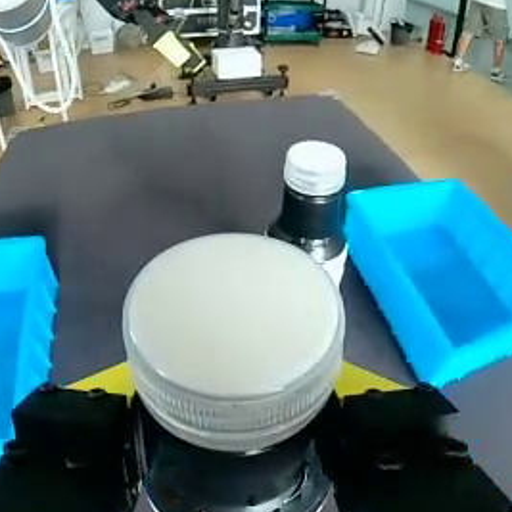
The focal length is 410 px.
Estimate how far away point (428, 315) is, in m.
0.312
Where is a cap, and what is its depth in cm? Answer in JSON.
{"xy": [317, 165], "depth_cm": 25.2}
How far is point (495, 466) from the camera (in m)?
0.255
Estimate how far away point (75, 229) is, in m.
0.488
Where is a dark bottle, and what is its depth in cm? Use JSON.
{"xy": [307, 223], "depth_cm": 27.2}
